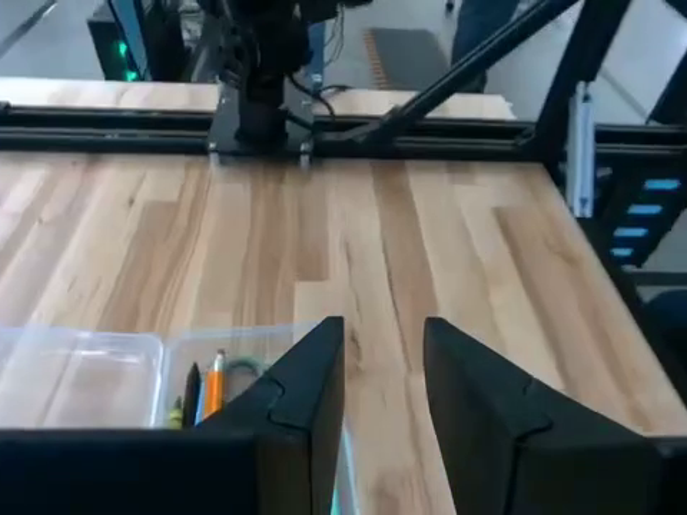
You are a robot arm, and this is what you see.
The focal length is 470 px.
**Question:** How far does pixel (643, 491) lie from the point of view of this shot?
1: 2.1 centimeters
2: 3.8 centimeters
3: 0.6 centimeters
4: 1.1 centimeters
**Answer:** 2

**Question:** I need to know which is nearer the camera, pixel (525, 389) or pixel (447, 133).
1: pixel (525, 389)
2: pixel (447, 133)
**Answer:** 1

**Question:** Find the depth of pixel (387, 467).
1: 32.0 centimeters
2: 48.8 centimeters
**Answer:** 1

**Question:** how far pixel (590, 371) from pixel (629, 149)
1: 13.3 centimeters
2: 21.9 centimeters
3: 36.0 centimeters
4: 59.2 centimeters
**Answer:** 3

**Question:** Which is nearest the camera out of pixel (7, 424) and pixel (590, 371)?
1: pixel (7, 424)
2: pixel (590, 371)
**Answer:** 1

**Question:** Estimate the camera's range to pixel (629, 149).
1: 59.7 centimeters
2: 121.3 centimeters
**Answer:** 1

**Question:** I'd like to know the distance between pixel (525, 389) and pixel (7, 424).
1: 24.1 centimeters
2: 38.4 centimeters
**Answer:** 2

